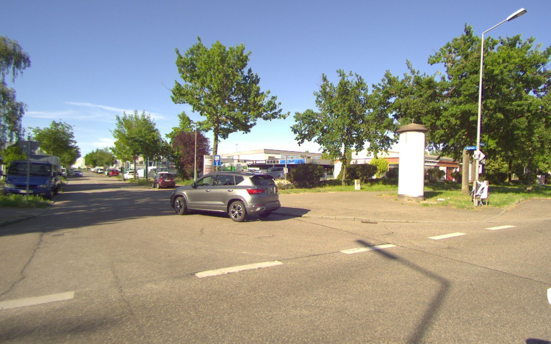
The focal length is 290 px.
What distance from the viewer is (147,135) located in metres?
36.7

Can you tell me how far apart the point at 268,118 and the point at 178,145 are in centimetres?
2011

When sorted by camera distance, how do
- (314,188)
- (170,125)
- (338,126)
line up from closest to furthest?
(314,188)
(338,126)
(170,125)

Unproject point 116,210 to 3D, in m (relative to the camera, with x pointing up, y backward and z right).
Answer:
(-1.40, -10.97, -5.94)

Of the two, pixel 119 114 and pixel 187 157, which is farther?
pixel 119 114

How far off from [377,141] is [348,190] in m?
7.90

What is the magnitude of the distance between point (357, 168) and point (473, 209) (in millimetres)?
15038

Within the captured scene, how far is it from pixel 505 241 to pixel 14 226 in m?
12.5

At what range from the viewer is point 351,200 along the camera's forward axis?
15.0 metres

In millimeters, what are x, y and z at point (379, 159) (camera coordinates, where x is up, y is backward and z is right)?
(1817, -44354, 15906)

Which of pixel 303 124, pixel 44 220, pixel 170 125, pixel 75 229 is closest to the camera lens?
pixel 75 229

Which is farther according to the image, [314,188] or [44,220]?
[314,188]

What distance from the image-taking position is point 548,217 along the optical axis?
11.0 metres

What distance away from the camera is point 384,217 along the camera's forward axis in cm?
1015

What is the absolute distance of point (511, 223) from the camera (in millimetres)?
9394

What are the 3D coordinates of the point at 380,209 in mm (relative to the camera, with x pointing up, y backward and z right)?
(-1512, -12215, 4448)

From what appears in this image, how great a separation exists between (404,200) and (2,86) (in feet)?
100

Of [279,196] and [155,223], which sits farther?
[279,196]

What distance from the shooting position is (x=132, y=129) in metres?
37.9

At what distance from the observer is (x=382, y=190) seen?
20.7m

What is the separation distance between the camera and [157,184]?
92.9 ft

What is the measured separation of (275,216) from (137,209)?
5.52 m

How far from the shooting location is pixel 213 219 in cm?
934
